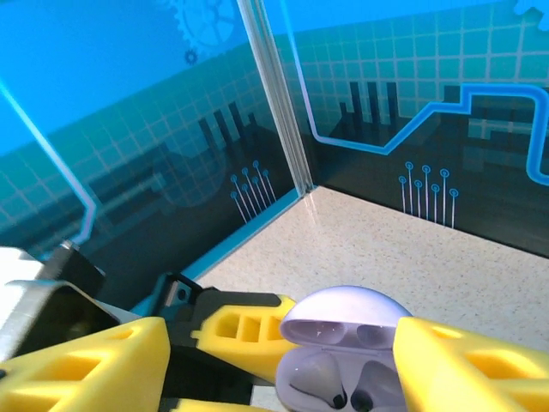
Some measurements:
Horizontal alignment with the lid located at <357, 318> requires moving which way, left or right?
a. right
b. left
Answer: a. right
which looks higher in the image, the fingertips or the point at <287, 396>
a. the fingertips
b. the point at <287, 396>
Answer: a. the fingertips
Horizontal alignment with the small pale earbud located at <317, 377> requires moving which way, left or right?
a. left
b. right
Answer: b. right
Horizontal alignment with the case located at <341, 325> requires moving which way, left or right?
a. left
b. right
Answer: b. right
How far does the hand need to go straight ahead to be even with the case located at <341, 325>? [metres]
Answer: 0.012 metres.
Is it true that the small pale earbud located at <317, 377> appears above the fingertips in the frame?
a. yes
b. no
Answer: b. no
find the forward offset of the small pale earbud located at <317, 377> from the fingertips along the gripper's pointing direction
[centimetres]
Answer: 0.8 centimetres.
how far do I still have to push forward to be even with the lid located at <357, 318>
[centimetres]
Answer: 1.0 centimetres.
